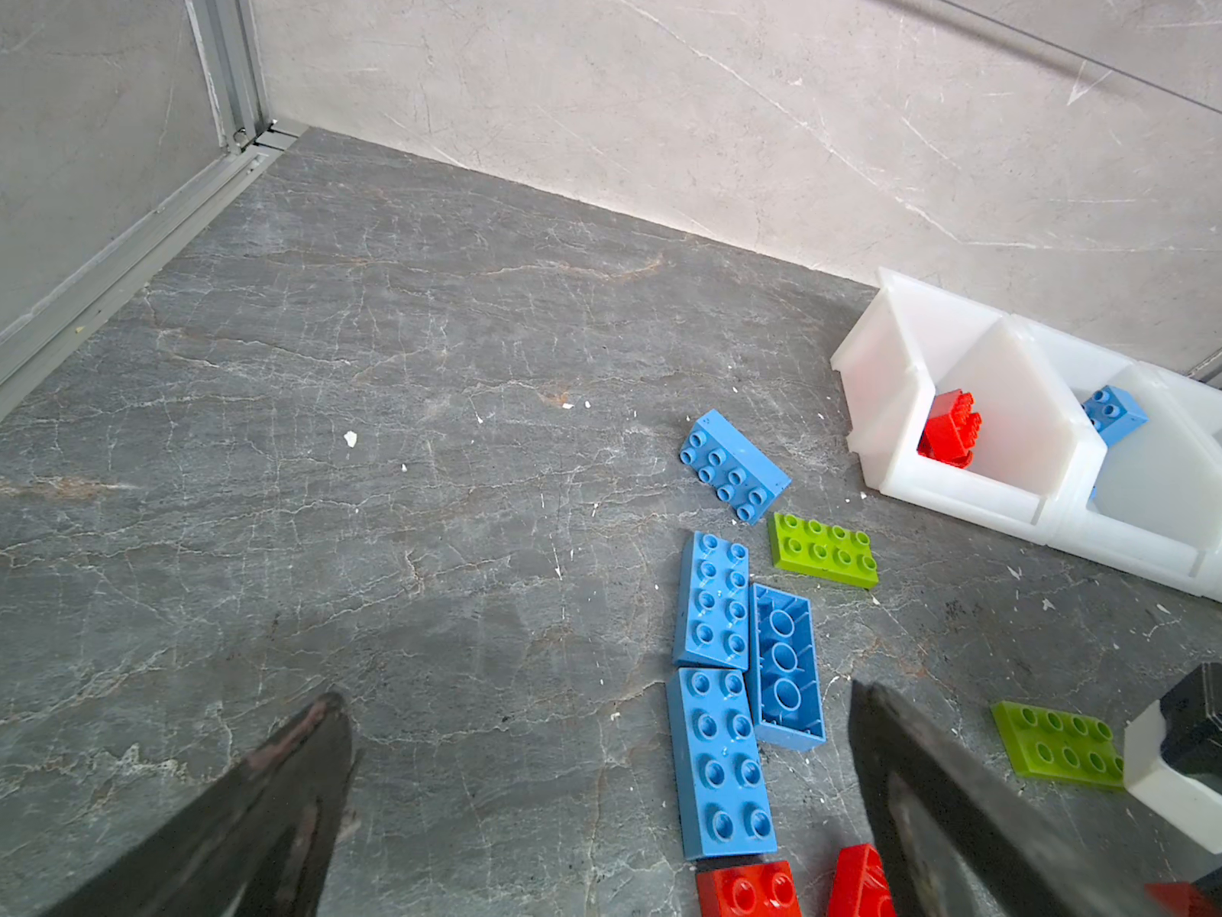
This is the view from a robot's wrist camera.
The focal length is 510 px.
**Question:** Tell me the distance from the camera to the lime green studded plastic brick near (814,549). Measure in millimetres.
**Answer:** 307

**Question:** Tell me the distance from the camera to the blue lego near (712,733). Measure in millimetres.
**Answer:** 220

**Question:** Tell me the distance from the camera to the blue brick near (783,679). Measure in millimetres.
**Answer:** 239

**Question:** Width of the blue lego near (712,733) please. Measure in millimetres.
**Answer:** 36

